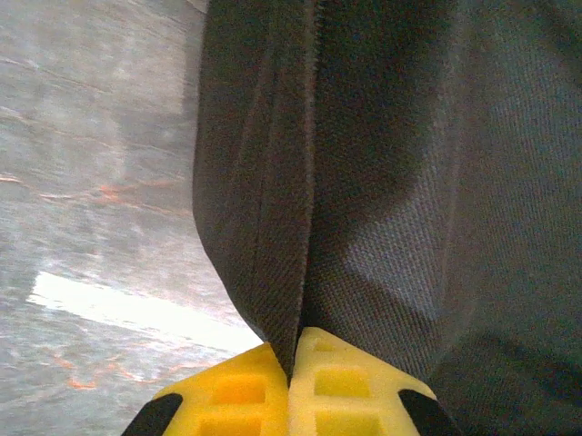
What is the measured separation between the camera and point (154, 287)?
188 mm

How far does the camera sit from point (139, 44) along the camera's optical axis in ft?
0.53

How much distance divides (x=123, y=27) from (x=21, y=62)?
0.04m

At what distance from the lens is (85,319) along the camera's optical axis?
180mm

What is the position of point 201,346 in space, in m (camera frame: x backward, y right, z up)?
(-0.204, -0.049, -0.073)

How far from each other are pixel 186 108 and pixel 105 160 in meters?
0.05

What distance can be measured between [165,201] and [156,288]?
4.7cm

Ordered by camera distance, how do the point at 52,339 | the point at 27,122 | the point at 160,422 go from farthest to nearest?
the point at 52,339 > the point at 27,122 > the point at 160,422

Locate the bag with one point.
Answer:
[409,182]

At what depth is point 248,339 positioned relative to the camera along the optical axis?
0.697ft

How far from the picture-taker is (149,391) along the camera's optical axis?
7.84 inches

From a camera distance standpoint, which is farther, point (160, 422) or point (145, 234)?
point (145, 234)

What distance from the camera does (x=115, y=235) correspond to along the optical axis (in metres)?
0.18

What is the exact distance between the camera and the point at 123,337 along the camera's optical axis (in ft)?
0.62

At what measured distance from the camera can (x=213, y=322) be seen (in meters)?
0.20

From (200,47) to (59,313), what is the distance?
0.15 meters

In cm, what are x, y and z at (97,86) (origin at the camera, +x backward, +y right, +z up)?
(-16.0, -8.5, 6.0)
